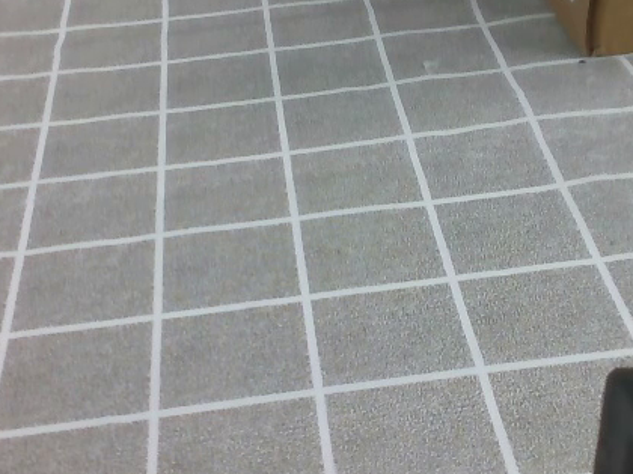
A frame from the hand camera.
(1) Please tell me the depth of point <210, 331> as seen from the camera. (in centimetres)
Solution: 28.9 cm
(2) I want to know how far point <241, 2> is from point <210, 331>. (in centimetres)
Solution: 21.9 cm
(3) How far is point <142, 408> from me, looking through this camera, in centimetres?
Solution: 26.8 cm
